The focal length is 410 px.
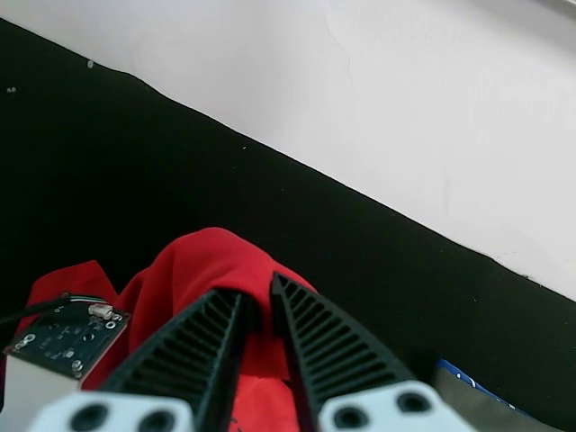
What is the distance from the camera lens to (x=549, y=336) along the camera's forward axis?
38.8cm

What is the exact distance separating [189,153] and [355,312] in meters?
0.221

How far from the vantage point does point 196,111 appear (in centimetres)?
42.0

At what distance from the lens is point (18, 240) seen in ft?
1.123

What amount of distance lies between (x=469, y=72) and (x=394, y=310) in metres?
0.219

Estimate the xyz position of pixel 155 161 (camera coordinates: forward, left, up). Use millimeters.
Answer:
(395, 124, 47)

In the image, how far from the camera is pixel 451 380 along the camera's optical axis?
0.350m

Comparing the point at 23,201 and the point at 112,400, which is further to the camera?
the point at 23,201

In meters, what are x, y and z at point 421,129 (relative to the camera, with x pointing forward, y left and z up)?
(0.381, -0.128, 0.076)

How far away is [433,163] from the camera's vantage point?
15.48 inches

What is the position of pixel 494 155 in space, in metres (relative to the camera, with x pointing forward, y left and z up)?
(0.380, -0.195, 0.051)

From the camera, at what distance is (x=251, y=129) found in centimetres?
40.5

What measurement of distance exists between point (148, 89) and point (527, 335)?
443 millimetres

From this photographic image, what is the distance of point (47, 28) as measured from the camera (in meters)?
0.389

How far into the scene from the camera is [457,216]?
0.413 metres

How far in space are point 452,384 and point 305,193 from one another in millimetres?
217

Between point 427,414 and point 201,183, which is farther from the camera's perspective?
point 201,183

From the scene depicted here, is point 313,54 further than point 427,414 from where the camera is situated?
Yes

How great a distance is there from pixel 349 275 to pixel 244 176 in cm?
14.2

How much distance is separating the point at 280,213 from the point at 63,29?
26.9 cm

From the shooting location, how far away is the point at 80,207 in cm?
36.2
